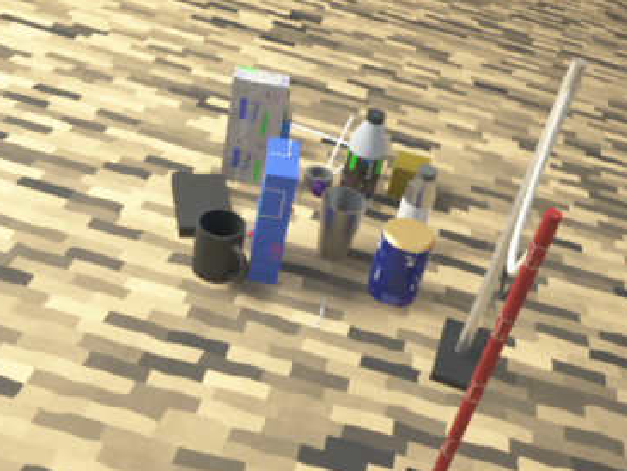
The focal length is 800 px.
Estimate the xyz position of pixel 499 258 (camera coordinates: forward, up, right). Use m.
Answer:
(0.948, -0.028, 0.224)

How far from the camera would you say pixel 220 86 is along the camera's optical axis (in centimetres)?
153.4

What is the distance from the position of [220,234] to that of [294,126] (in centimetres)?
40.3

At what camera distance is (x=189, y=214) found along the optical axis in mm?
1174

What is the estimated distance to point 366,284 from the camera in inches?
45.00

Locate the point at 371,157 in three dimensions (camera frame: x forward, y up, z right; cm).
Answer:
(123.5, 12.2, 9.1)

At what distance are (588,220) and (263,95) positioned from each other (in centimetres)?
63.1

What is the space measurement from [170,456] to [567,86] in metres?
0.574

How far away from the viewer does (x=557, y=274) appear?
125.5 cm

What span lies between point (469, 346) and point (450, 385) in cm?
6.2

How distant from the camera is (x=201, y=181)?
124.4 centimetres

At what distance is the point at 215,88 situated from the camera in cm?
152.5

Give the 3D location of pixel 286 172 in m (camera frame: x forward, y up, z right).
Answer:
(1.014, 0.080, -0.034)

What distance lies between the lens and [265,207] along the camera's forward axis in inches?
40.77

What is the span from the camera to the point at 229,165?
50.16 inches

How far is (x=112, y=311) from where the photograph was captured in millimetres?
1023
